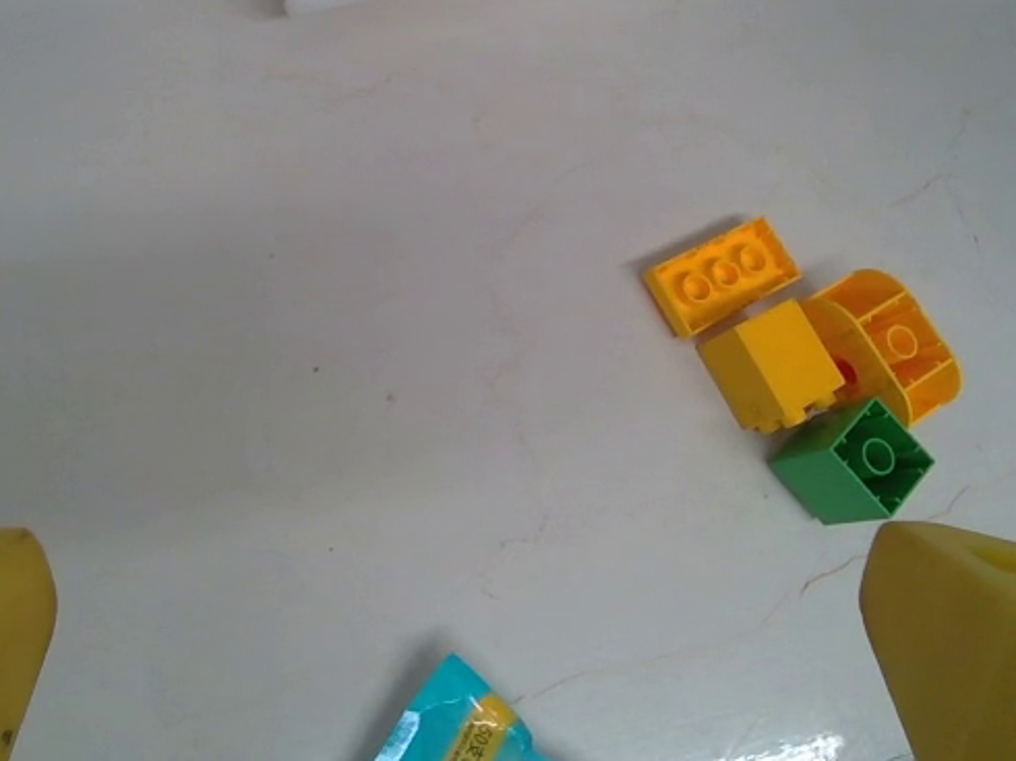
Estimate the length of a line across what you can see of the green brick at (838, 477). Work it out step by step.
True span: about 4.8 cm
Edges: (805, 507), (899, 423)
Apparent span = sqrt((899 - 805)^2 + (507 - 423)^2) = 126 px
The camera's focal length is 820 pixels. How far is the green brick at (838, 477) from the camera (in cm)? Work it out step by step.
Depth = focal length * true span / apparent span = 820 * 4.8 / 126 = 31.2 cm
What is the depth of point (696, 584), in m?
0.302
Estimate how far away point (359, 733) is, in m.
0.263
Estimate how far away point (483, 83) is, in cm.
36.4
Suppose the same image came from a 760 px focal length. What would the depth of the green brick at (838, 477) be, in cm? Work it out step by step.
Depth = focal length * true span / apparent span = 760 * 4.8 / 126 = 29.0 cm
